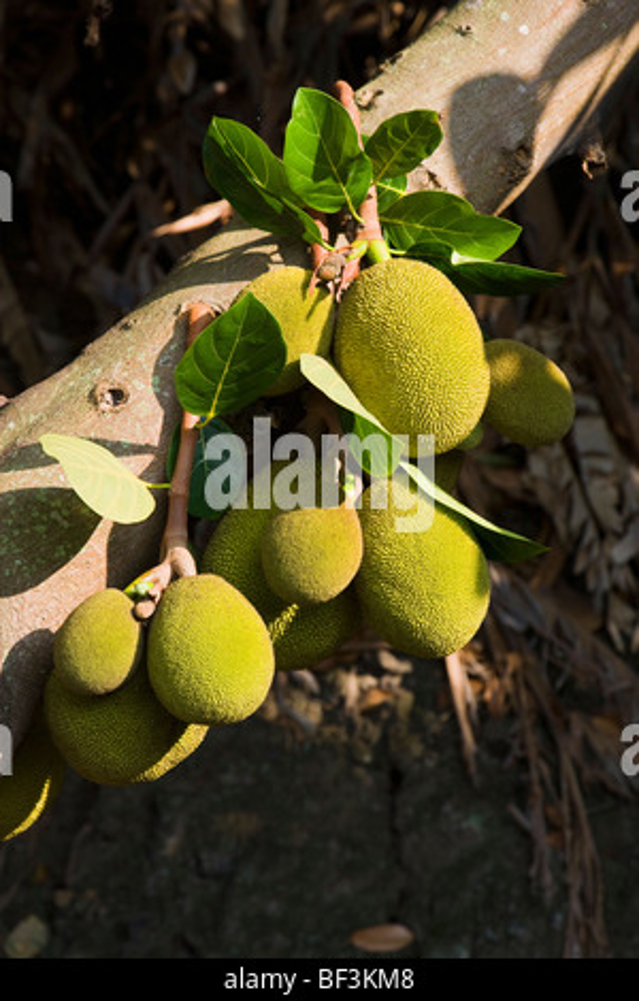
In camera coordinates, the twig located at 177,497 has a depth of 1.83 m.
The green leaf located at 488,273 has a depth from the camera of 1.93 m.
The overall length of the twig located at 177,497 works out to 0.36 m.
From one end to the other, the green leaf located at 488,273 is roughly 0.19 m.
